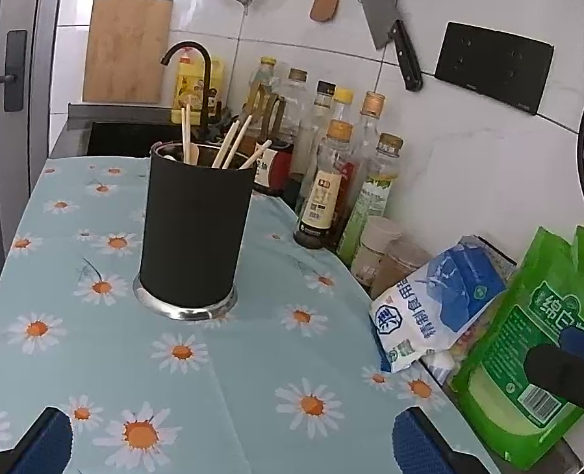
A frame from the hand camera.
- How much greater is the camera distance to the spot at pixel (390, 81) than to the spot at pixel (404, 382)? Tell me briefly.
- By about 0.206 m.
- How far is the spot at pixel (396, 50) from me, looking through this camera? Tell me briefly.
- The camera is 0.564 m from the spot at pixel (396, 50).
- Does the gap between the lens and the spot at pixel (299, 19) exceed 1.2 m? Reply YES or NO.
- NO.
- please estimate depth for the spot at pixel (554, 215)
Tell me briefly.
- It's about 0.368 m away.
- Compare the depth of the spot at pixel (132, 184) and the spot at pixel (80, 121); which is closer to the camera? Tell me briefly.
- The spot at pixel (132, 184) sits closer.
- What is the direct line distance between the spot at pixel (396, 50) and the spot at pixel (404, 382)? Tell me briefly.
- My estimate is 0.475 m.
